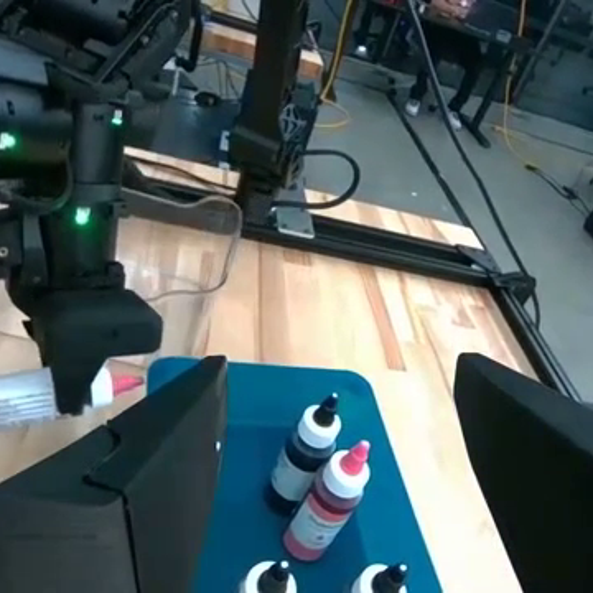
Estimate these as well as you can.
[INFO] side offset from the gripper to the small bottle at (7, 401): 19.9 cm to the left
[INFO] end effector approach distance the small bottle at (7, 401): 19.3 cm
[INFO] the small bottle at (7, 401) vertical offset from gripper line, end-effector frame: 12.7 cm down
